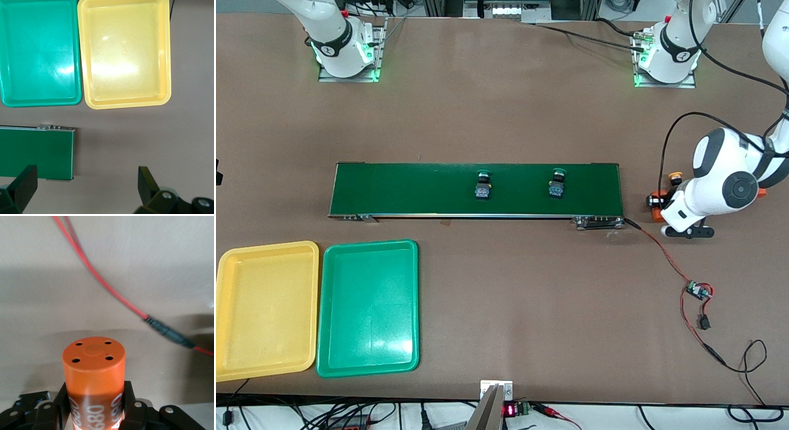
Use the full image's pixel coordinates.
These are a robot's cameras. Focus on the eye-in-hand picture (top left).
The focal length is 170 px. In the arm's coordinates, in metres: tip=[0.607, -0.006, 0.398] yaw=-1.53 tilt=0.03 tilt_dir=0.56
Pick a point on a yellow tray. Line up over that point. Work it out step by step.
Yellow tray: at (124, 53)
Where the gripper would land: (97, 114)
Offset right in the picture ≈ 0.085 m
Offset up in the picture ≈ 0.192 m
Picture right, in the arm's axes = (cos(yaw), sin(yaw)) = (cos(-1.53), sin(-1.53)) = (0.041, -0.999)
Picture up, in the arm's axes = (-sin(yaw), cos(yaw)) = (0.999, 0.041)
Move = offset right × picture right + offset up × picture up = 0.085 × (0.041, -0.999) + 0.192 × (0.999, 0.041) = (0.195, -0.077) m
New position = tip + move = (0.607, -0.006) + (0.195, -0.077) = (0.802, -0.083) m
Length of the move = √(0.195² + (-0.077)²) = 0.210 m
Lined up before the move (within 0.02 m)? 0.210 ≥ 0.02, so no
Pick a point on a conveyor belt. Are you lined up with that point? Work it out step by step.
Conveyor belt: at (10, 149)
Where the gripper would land: (97, 114)
Offset right in the picture ≈ -0.257 m
Offset up in the picture ≈ -0.092 m
Picture right, in the arm's axes = (cos(yaw), sin(yaw)) = (cos(-1.53), sin(-1.53)) = (0.041, -0.999)
Picture up, in the arm's axes = (-sin(yaw), cos(yaw)) = (0.999, 0.041)
Move = offset right × picture right + offset up × picture up = -0.257 × (0.041, -0.999) + (-0.092) × (0.999, 0.041) = (-0.102, 0.253) m
New position = tip + move = (0.607, -0.006) + (-0.102, 0.253) = (0.505, 0.247) m
Length of the move = √((-0.102)² + 0.253²) = 0.273 m
Lined up (within 0.02 m)? 0.273 ≥ 0.02, so no
